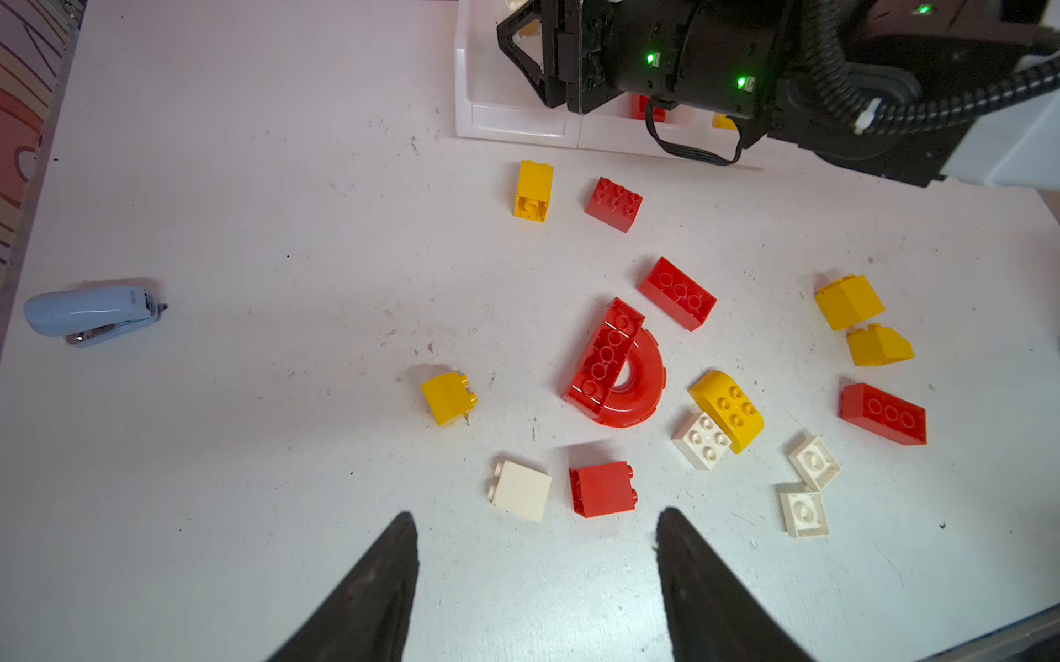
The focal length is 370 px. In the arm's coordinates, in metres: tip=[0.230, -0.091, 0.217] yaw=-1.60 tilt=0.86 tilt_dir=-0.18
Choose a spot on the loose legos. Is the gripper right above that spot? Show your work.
Loose legos: at (616, 367)
Going straight down, the gripper lands at: (488, 501)
Gap right in the image ≈ 0.102 m
Gap up in the image ≈ 0.095 m
Image right, in the arm's axes = (cos(yaw), sin(yaw)) = (cos(-1.60), sin(-1.60)) = (-0.029, -1.000)
Image up, in the arm's axes = (-sin(yaw), cos(yaw)) = (1.000, -0.029)
Move = gap right × image right + gap up × image up = 0.102 × (-0.029, -1.000) + 0.095 × (1.000, -0.029) = (0.092, -0.105) m
New position = tip + move = (0.230, -0.091) + (0.092, -0.105) = (0.322, -0.196) m
Length of the move = √(0.092² + (-0.105)²) = 0.140 m
Lined up (within 0.02 m)? 0.140 ≥ 0.02, so no
